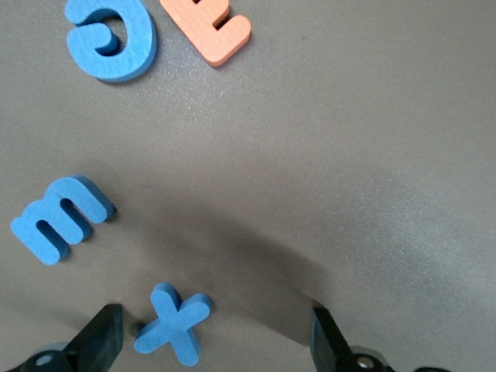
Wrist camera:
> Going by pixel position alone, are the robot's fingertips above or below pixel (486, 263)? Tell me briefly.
In the photo, the robot's fingertips are below pixel (486, 263).
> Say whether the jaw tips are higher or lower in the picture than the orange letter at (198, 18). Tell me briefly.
The jaw tips are lower in the picture.
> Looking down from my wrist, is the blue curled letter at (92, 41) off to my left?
yes
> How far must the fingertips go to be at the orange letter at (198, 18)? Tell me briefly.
Right now, the orange letter at (198, 18) is 0.14 m from the gripper tips.
